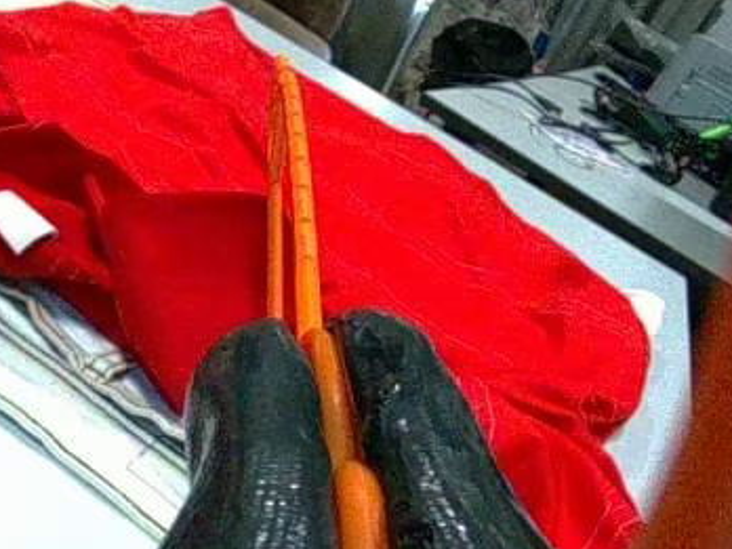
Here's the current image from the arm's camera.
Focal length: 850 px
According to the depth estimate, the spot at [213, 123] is 493 mm from the camera.
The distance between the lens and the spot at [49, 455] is 250 mm.
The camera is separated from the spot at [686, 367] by 589 mm.
